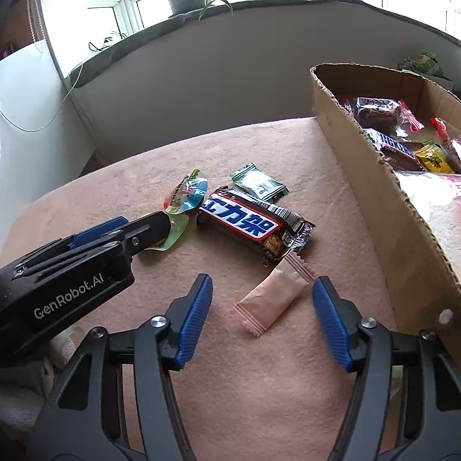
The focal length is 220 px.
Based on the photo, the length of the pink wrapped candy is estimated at 4.9 cm.
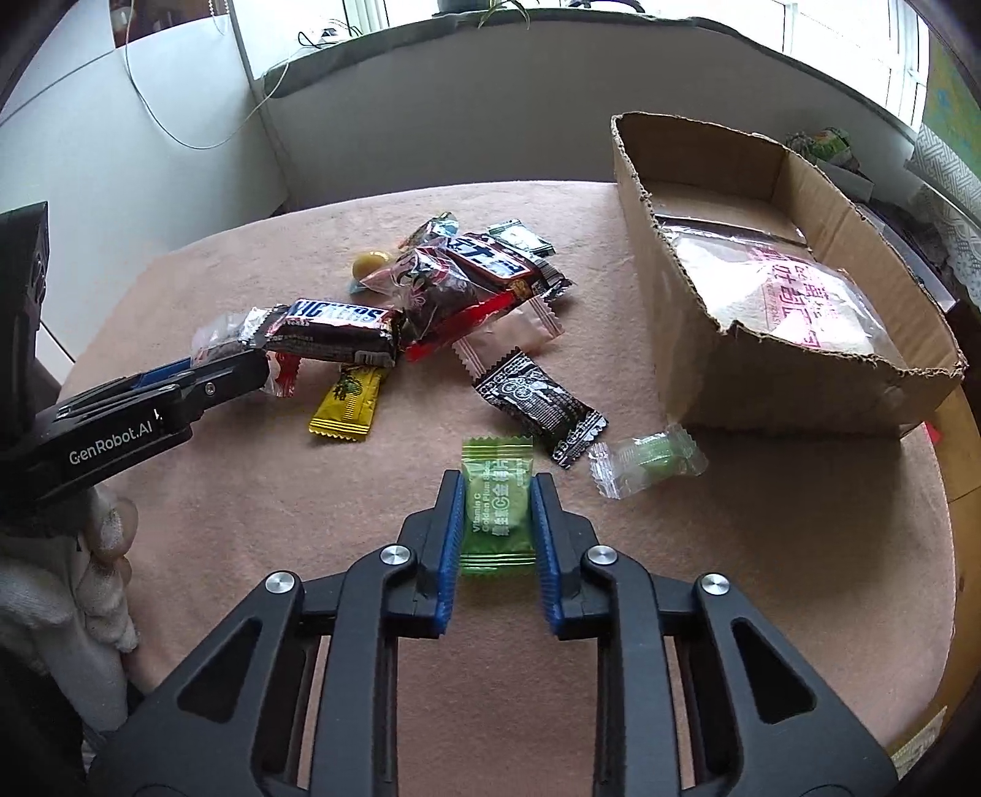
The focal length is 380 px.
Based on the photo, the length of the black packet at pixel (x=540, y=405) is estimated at 5.1 cm.
